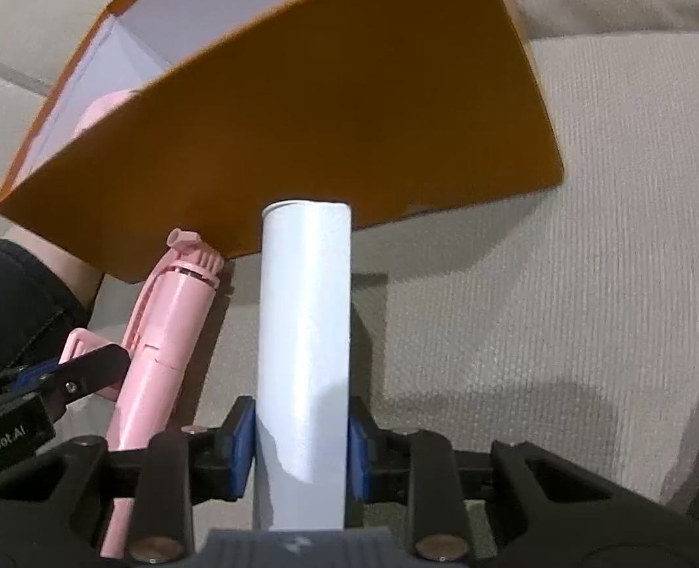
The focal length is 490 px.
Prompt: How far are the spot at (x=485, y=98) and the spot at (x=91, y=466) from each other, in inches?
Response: 5.7in

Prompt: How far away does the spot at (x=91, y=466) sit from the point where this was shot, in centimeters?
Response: 7.2cm

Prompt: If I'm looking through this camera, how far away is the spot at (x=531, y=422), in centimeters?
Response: 14.9cm

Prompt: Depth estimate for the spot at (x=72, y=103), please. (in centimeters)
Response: 31.4cm

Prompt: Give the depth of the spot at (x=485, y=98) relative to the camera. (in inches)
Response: 5.6in

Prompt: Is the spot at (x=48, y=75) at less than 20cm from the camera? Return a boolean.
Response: false

